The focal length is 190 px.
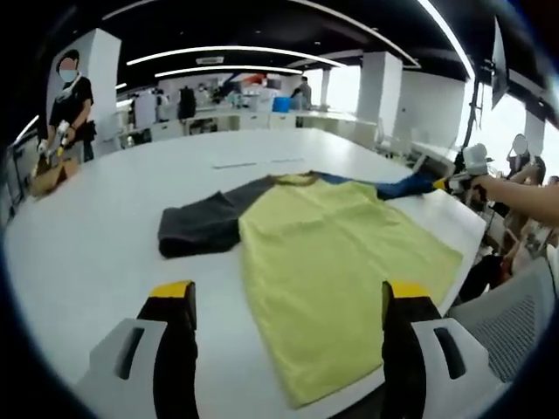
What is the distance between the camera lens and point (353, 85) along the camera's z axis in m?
4.188

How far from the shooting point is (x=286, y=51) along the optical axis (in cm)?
377.8

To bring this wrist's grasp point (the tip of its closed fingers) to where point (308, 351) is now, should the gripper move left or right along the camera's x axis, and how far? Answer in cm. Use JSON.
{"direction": "right", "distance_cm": 2.4}

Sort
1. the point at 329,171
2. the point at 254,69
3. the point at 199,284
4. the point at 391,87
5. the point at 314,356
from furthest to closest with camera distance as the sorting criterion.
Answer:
1. the point at 254,69
2. the point at 391,87
3. the point at 329,171
4. the point at 199,284
5. the point at 314,356

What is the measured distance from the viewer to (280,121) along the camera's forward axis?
2.394m

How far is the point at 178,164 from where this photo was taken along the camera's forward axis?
1.720 ft

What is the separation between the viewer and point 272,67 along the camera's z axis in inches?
198.54

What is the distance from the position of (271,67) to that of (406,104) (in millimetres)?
4447

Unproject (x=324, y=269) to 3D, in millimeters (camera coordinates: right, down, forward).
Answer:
(50, 84, 235)

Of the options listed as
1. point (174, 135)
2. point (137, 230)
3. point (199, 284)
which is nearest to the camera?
point (199, 284)

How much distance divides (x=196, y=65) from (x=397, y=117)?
598.9 cm

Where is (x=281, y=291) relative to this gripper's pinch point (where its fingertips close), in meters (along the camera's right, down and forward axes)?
(-0.004, 0.051, 0.081)

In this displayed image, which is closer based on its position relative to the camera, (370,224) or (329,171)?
(370,224)

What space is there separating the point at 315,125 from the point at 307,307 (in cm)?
324.6

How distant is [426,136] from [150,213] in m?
3.172

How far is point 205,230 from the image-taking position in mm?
265

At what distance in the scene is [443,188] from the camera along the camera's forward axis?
1.155 feet

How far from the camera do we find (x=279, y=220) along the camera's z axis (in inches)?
12.29

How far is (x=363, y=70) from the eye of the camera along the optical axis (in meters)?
3.190

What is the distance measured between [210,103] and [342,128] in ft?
13.920

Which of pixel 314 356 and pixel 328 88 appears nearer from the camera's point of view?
pixel 314 356

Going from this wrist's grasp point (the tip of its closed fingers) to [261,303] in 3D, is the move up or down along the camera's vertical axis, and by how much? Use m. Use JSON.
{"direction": "down", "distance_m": 0.061}

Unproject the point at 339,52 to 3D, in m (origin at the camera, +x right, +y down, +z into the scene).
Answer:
(1.408, -4.159, 3.582)

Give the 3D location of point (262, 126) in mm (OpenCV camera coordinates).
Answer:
(-335, -1085, 2328)

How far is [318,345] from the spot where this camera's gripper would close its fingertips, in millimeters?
100

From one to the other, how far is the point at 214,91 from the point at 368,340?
6546mm

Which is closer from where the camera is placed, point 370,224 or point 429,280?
point 429,280
